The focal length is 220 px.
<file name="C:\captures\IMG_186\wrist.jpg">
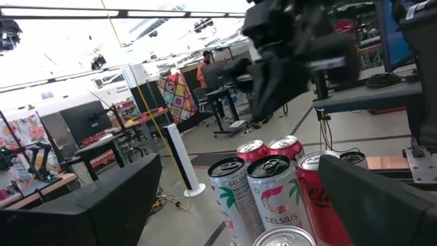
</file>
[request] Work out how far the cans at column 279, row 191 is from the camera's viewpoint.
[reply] 0.8 ft
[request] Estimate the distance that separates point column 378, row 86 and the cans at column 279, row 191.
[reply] 3.1 ft
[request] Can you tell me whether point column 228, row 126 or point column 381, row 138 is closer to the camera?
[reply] Point column 381, row 138
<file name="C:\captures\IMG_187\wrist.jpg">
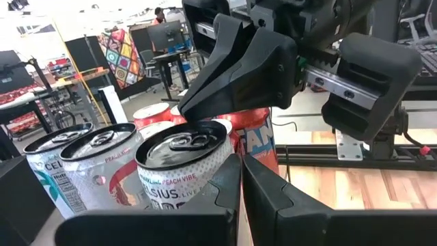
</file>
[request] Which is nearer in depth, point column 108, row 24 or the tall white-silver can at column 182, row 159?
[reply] The tall white-silver can at column 182, row 159
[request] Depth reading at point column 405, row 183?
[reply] 1.4 ft
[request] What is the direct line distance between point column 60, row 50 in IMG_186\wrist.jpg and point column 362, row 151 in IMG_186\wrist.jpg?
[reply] 16.6 ft
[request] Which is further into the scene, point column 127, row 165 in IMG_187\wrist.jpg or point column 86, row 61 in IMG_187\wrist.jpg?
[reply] Point column 86, row 61 in IMG_187\wrist.jpg
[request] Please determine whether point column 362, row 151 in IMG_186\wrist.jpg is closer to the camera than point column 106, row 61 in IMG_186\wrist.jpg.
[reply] Yep
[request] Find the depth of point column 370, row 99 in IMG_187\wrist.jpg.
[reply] 0.4 ft
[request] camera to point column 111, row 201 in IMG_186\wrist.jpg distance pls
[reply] 0.2 ft
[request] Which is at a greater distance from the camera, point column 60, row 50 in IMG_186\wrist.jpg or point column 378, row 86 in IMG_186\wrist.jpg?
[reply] Point column 60, row 50 in IMG_186\wrist.jpg
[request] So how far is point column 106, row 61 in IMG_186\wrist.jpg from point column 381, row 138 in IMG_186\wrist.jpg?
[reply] 16.6 ft
